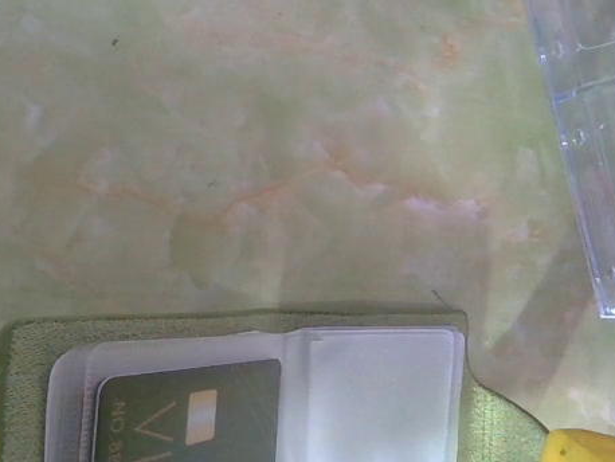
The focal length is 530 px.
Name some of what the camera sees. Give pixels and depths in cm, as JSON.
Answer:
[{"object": "table", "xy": [176, 136], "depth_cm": 14.2}]

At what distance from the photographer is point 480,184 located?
0.202 metres

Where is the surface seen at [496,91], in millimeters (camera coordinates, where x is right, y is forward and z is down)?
(72, 209, -53)

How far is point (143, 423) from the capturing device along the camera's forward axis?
0.101m

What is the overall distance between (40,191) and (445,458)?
0.490ft

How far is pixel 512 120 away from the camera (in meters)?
0.213

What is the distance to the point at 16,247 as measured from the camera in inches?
4.70

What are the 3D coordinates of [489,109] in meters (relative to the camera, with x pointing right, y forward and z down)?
(0.068, 0.207, -0.046)

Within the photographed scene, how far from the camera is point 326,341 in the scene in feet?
0.496

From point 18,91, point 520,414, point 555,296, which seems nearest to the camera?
point 18,91

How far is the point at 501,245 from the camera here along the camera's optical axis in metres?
0.207

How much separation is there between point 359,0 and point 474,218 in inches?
3.41

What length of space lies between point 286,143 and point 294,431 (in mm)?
83

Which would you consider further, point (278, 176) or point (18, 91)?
point (278, 176)

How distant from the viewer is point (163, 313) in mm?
137

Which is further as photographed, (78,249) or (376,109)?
(376,109)

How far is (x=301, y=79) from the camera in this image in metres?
0.164

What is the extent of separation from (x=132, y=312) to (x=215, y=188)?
41mm
